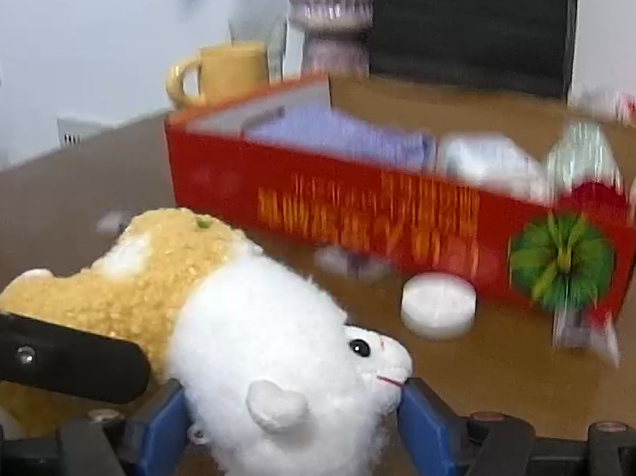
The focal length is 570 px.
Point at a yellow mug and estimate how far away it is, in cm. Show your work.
Location: (229, 71)
Endpoints: (165, 84), (267, 63)
Size in pixels = √((267 - 165)² + (84 - 63)²) = 104 px
Physical size ≈ 13.6 cm
Depth = focal length · physical size / size in pixels = 570 · 13.6 / 104 = 74.5 cm
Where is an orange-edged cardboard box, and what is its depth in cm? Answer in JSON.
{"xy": [423, 221], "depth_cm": 31.2}
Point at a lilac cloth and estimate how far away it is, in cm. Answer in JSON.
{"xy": [322, 129], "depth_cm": 44.6}
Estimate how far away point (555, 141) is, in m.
0.454
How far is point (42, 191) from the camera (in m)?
0.498
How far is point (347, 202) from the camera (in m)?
0.337
